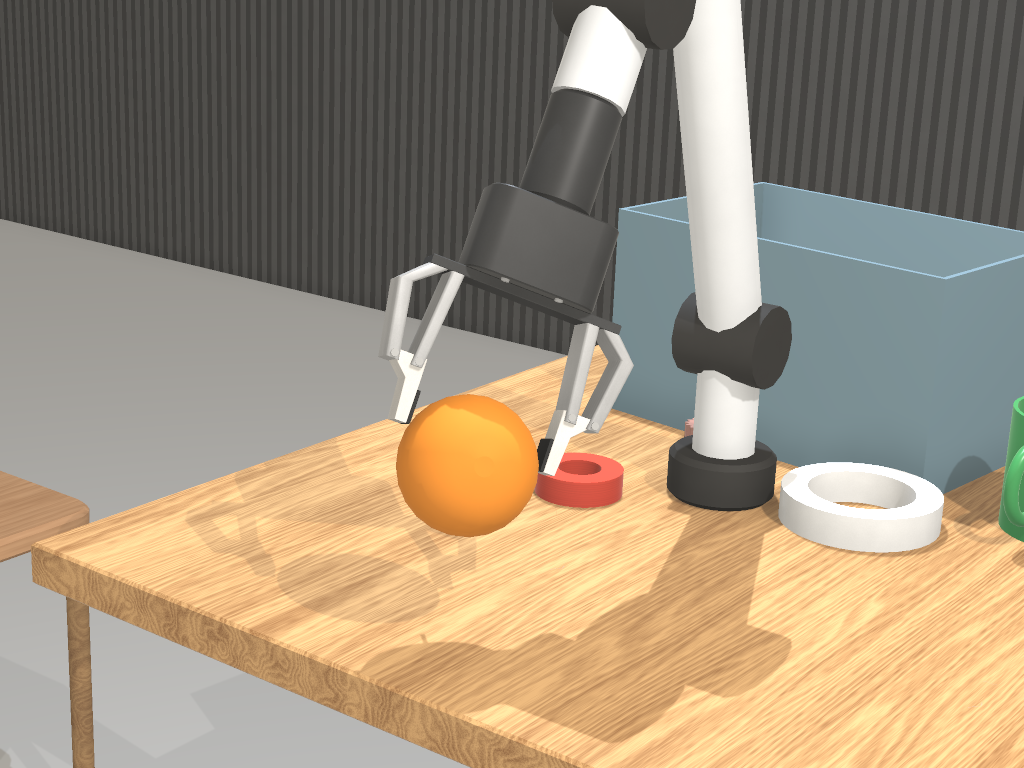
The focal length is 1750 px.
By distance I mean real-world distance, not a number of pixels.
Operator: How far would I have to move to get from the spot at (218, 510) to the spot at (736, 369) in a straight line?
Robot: 0.37 m.
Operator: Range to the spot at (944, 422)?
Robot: 1.28 m.
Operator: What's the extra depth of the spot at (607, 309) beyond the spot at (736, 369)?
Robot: 3.27 m.
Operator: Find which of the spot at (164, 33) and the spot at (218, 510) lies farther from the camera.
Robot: The spot at (164, 33).
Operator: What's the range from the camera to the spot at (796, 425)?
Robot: 1.35 m.
